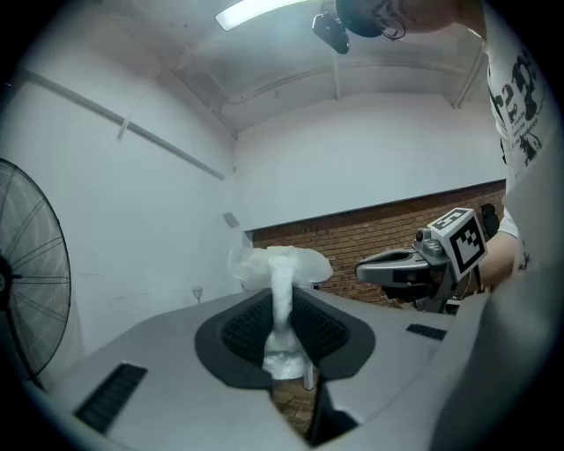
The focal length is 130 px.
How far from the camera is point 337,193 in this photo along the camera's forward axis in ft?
4.976

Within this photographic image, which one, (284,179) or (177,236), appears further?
(284,179)

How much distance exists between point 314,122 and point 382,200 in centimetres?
152.1

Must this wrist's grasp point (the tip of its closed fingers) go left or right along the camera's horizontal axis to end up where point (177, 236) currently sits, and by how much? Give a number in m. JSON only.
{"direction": "left", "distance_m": 1.020}

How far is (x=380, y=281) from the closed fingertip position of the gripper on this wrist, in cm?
14.9

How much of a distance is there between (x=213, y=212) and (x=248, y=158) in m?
1.065

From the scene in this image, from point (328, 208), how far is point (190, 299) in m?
1.783

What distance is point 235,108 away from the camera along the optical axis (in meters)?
1.759

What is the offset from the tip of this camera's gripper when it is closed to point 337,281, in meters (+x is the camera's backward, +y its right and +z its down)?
(-1.421, 0.687, 0.659)

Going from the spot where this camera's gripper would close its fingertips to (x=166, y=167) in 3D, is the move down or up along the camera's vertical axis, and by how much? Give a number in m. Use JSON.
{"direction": "up", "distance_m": 0.626}

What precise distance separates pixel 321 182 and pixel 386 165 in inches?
35.18

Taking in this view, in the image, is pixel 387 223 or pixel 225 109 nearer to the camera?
pixel 387 223

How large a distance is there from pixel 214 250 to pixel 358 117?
9.086 feet

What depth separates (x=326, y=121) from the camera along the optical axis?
1680 millimetres

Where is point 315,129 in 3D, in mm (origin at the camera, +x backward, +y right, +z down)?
(-1719, 487, -1445)

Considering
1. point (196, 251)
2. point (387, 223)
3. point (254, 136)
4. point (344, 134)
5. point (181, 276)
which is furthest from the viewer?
point (254, 136)

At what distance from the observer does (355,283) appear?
1.455m

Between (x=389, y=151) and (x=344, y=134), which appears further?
(x=344, y=134)

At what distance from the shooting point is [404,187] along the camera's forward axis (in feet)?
4.122

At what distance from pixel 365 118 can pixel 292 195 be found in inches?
66.11

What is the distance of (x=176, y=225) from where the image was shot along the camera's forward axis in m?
1.096

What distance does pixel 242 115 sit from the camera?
6.286ft

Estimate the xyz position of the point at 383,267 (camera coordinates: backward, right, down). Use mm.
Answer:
(-156, 142, 60)

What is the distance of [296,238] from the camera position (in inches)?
70.01

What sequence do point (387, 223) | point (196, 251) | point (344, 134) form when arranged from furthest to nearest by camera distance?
point (344, 134)
point (387, 223)
point (196, 251)

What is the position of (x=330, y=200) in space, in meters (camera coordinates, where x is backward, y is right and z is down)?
(-1.531, 0.579, -0.295)

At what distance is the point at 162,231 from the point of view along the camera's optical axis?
3.121ft
